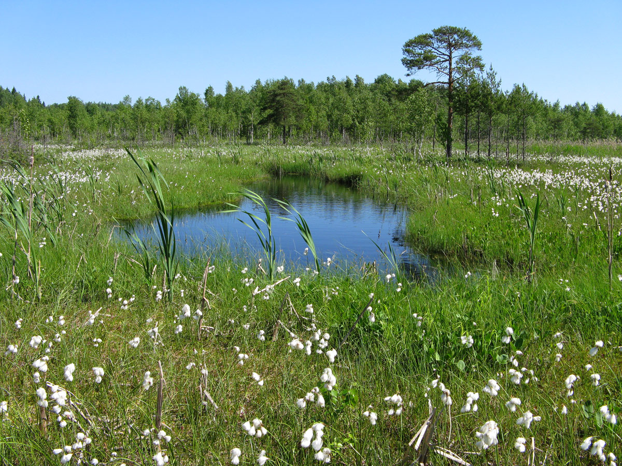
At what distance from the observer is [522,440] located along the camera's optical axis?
1.61 meters

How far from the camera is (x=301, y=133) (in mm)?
64125

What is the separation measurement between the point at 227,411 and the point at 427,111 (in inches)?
1009

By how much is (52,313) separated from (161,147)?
39964mm

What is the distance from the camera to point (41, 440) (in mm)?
2062

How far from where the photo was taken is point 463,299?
13.0 ft

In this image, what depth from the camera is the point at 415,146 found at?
26500 millimetres

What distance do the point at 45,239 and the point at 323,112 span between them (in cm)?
6094

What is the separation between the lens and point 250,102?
221 ft

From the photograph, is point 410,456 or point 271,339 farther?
point 271,339

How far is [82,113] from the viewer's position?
75.5m

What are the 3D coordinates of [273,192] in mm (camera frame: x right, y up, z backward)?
(-1505, 1609, -16828)

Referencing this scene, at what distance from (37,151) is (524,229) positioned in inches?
919

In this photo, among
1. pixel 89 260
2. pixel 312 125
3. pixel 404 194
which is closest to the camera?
pixel 89 260

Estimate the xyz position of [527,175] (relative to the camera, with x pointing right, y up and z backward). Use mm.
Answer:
(6103, 1626, -11820)

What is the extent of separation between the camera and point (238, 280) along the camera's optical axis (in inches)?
184

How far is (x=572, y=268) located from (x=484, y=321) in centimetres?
277

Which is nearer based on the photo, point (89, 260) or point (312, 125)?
point (89, 260)

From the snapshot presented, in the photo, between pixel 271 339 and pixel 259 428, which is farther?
pixel 271 339

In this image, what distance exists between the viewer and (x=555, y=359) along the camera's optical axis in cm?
290

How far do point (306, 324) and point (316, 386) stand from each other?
1.36 m

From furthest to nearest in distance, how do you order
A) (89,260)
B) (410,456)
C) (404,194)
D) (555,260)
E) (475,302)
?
1. (404,194)
2. (555,260)
3. (89,260)
4. (475,302)
5. (410,456)

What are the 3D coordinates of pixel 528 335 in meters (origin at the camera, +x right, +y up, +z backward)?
(1.70, -0.80, -3.29)
